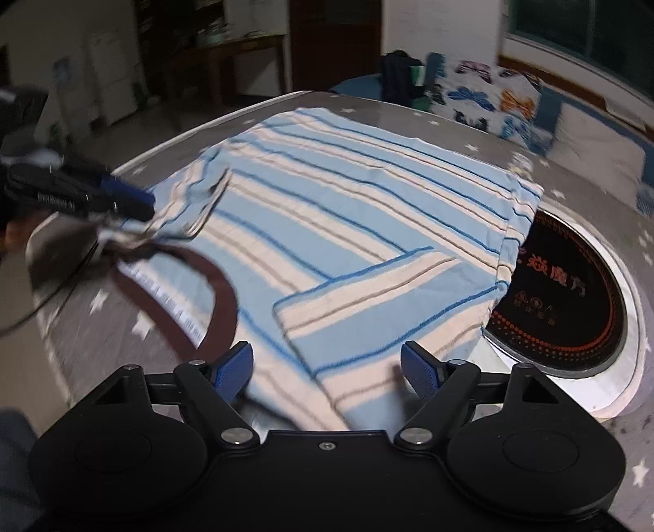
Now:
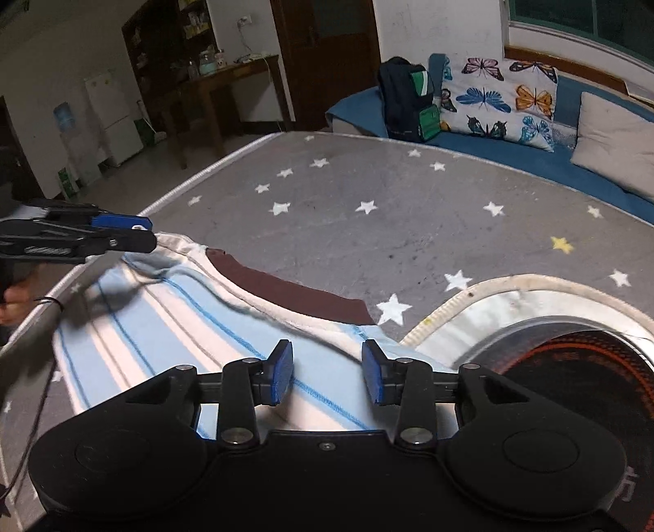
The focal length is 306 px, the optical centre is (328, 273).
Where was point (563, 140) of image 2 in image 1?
[539, 142]
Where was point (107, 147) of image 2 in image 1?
[101, 106]
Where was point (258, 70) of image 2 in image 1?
[264, 46]
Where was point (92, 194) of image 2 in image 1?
[82, 151]
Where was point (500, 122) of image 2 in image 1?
[484, 119]
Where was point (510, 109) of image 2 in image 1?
[494, 109]
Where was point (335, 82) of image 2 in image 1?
[334, 66]
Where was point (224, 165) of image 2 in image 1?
[265, 105]
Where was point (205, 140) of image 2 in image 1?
[200, 107]
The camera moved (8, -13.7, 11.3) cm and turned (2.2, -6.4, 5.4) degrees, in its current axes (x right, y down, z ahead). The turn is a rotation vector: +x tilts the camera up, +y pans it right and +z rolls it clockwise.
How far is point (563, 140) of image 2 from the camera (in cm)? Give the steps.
Match in image 1: (539, 142)
Lens distortion: too large to triangulate
Depth by eye ≈ 105.1 cm
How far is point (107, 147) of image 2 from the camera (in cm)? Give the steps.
Match in image 1: (101, 106)
Lens distortion: too large to triangulate
Depth by eye ≈ 300.8 cm
